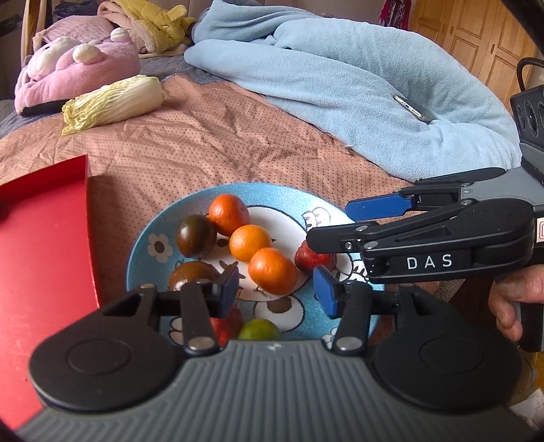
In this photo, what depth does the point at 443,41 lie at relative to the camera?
1437 millimetres

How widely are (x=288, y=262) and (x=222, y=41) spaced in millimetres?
615

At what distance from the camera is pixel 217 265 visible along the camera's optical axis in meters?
0.213

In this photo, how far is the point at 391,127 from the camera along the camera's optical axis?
1.151 ft

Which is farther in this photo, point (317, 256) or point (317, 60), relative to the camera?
point (317, 60)

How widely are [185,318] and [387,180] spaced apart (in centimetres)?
34.0

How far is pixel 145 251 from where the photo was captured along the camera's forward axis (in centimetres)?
18.7

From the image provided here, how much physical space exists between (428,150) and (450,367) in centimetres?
36.3

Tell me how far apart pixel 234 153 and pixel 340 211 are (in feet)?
0.583

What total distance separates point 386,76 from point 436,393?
54.4cm

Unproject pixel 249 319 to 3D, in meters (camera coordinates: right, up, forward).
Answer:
(-0.020, -0.082, 0.176)

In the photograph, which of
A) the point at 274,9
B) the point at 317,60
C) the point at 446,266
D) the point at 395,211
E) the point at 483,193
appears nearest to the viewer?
the point at 446,266

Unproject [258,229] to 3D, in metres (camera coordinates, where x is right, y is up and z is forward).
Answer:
(-0.015, -0.017, 0.213)

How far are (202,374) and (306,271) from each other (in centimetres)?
16.4

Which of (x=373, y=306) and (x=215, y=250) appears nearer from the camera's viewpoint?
(x=373, y=306)

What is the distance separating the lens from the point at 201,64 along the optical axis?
2.131ft

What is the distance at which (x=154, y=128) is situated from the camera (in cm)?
35.2

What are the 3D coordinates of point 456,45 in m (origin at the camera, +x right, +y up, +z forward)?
(1.483, 1.358, 1.342)

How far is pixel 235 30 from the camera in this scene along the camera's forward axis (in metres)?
0.648

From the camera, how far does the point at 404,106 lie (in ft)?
1.237

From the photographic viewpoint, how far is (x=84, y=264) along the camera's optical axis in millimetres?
174

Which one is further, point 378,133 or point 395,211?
point 378,133

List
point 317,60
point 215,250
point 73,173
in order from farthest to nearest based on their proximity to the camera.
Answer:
point 317,60
point 73,173
point 215,250
